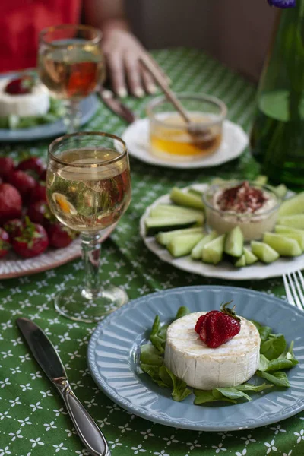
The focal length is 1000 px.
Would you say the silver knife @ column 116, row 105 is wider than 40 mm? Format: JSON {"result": false}
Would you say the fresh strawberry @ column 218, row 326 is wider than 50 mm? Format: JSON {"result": false}
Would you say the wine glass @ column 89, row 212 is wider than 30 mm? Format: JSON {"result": true}
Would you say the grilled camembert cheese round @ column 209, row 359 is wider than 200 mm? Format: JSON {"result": false}
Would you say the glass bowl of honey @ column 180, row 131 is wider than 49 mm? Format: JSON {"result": true}
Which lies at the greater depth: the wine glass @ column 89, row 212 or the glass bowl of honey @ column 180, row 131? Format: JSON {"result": "glass bowl of honey"}
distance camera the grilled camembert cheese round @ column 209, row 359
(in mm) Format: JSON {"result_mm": 751}
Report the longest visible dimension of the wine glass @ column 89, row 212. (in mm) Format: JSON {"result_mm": 160}
